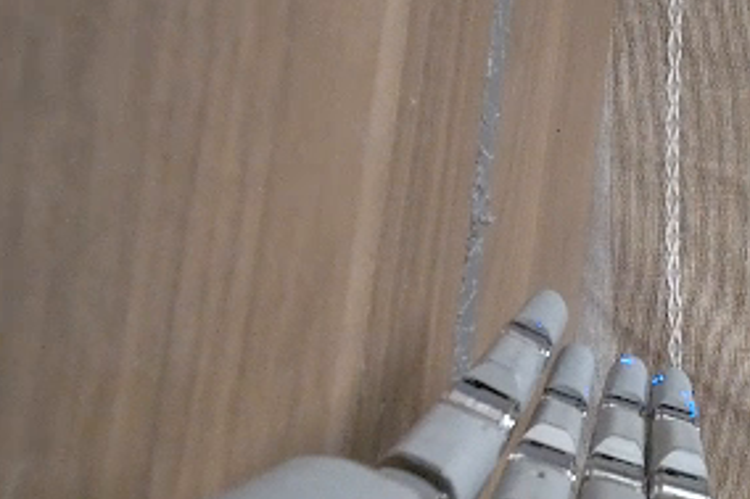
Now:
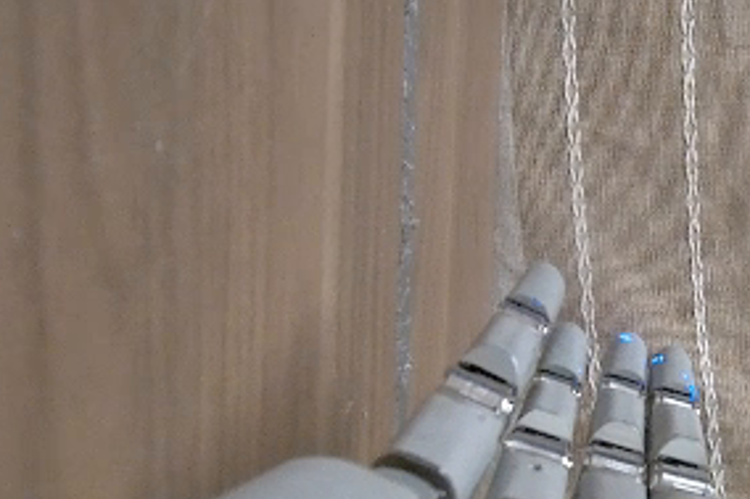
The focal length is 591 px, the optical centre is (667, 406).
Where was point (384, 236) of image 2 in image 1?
[450, 226]
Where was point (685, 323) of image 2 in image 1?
out of view
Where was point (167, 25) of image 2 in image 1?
out of view
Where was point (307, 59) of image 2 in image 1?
out of view
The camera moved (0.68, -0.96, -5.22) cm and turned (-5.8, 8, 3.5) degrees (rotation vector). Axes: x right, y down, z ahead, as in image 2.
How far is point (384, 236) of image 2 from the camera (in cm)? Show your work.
Same point in image 1: (450, 226)
Lens distortion: small, but non-square pixels can throw off triangulation
Depth ≈ 24.3 cm
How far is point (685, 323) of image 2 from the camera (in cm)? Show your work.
Same point in image 1: out of view, so can't triangulate
Depth ≈ 55.1 cm
